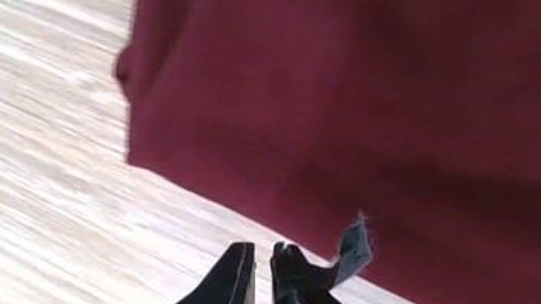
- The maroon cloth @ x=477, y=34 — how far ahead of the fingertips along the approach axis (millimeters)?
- Approx. 44 mm
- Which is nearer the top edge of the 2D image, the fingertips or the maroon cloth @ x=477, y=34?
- The maroon cloth @ x=477, y=34
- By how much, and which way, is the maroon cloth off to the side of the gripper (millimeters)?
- 54 mm to the right
